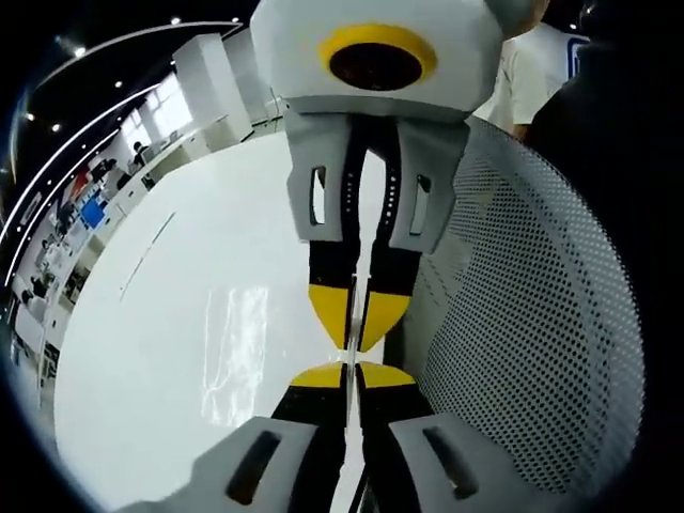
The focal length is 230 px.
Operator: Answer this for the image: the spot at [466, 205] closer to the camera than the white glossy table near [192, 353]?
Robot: Yes
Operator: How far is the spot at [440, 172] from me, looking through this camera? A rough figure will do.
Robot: 4 inches
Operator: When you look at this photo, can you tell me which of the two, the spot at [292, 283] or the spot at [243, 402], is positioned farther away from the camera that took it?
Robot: The spot at [292, 283]
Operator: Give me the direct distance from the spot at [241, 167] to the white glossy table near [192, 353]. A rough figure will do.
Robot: 21 inches
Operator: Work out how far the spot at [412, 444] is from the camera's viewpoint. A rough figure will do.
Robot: 2 inches
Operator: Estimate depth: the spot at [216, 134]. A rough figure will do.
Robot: 121 inches
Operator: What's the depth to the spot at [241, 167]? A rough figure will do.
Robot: 23 inches
